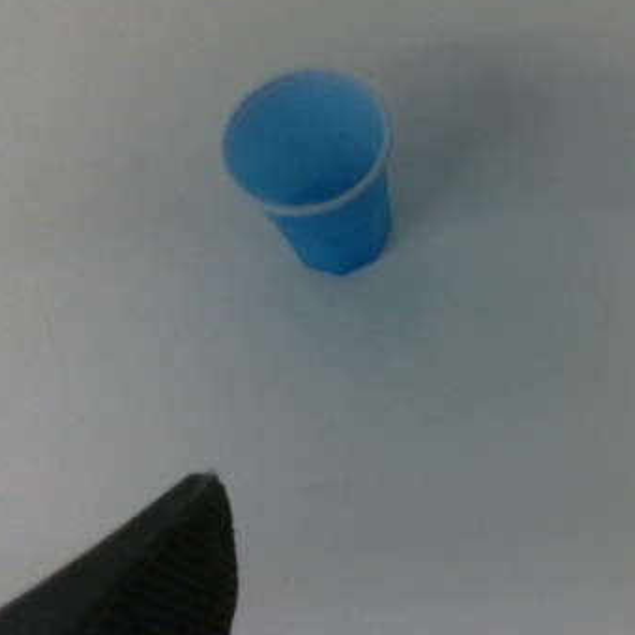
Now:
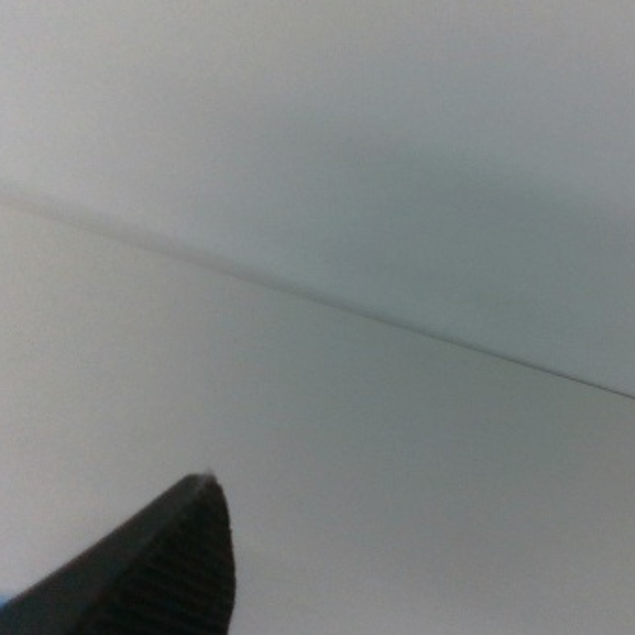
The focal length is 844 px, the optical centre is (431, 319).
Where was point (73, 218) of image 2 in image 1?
out of view
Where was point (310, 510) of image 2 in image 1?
out of view
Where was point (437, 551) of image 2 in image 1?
[97, 186]
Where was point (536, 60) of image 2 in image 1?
out of view
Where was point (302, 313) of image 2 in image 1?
out of view
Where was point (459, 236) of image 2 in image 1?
out of view
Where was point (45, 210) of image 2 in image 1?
out of view
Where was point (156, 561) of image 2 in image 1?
on the gripper
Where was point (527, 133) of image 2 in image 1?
out of view
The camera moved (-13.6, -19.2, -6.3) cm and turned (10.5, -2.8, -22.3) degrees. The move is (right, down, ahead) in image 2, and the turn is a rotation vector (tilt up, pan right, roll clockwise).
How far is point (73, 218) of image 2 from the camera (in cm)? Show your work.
Same point in image 1: out of view, so can't triangulate
Estimated depth ≈ 66.0 cm
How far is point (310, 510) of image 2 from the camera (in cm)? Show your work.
Same point in image 1: out of view, so can't triangulate
Estimated depth ≈ 54.4 cm
